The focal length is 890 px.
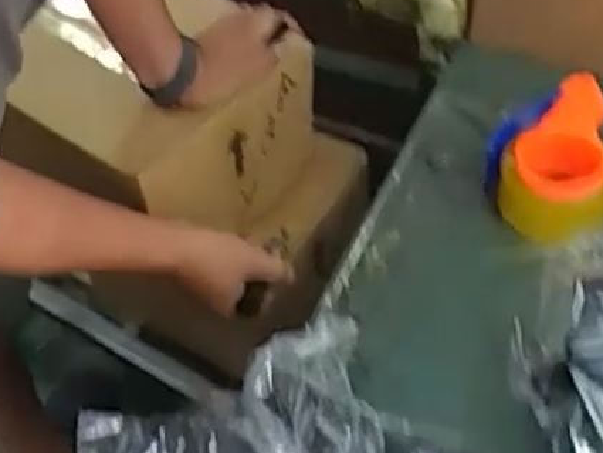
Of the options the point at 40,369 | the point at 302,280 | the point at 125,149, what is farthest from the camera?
the point at 40,369

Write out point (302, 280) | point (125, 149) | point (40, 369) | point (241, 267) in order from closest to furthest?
point (241, 267), point (125, 149), point (302, 280), point (40, 369)

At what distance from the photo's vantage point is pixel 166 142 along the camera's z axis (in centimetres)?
87.8

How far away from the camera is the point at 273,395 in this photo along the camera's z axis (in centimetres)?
65.9

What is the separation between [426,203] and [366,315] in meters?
0.176

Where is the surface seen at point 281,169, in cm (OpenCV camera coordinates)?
(-2.2, -6.3, 98.7)

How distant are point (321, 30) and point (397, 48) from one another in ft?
0.311

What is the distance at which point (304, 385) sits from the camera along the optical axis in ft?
2.189

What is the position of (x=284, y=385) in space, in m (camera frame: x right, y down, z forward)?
(-0.013, 0.118, 0.664)

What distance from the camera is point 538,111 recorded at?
85.1cm

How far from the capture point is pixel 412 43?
102.4cm

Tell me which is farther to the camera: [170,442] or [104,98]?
[104,98]

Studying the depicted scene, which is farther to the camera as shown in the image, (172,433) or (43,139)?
(43,139)

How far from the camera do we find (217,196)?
0.923 metres

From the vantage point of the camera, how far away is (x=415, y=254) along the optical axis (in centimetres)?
80.2

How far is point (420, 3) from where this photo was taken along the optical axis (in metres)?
0.977

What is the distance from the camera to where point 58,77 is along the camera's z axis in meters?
0.851

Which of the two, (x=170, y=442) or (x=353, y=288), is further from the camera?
(x=353, y=288)

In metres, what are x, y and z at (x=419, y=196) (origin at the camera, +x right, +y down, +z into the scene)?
(0.121, -0.031, 0.924)

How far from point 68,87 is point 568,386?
1.730 ft

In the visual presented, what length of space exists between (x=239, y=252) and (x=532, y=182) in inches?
10.85

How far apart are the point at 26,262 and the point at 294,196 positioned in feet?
1.377

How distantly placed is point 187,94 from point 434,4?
0.296 meters
